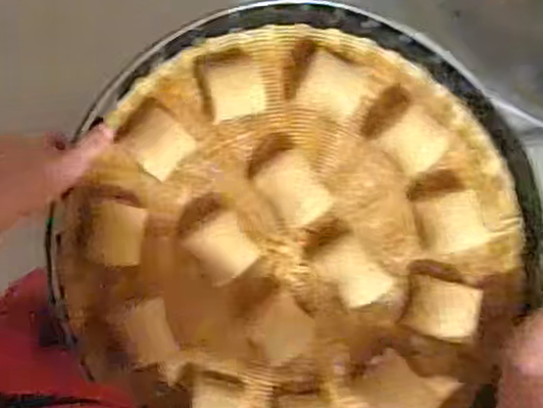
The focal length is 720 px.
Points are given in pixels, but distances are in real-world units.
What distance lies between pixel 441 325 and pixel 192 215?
0.247 metres

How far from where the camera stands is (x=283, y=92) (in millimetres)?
701

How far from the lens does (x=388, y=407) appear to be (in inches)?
28.67

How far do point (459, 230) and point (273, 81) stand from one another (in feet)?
0.745

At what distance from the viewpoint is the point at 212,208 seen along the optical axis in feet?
2.282

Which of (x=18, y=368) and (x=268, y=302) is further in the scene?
(x=268, y=302)

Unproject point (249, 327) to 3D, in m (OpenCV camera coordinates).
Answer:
(-0.024, 0.116, 0.711)

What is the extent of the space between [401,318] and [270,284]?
0.125 metres

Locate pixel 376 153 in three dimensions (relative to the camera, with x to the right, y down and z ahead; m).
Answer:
(0.095, -0.049, 0.730)

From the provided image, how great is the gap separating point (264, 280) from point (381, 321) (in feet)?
0.376

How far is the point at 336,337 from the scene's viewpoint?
28.47 inches

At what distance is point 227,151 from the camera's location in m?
0.693

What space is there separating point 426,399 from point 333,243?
0.535ft

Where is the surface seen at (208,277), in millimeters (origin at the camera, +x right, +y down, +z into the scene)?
(-62, 69, 699)

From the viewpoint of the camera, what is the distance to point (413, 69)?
726 millimetres

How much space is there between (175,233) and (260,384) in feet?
0.534

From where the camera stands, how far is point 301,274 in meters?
0.720

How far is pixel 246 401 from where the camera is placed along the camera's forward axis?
0.709m

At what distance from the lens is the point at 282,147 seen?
70.9 cm

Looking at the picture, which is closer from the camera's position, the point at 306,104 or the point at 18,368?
the point at 18,368
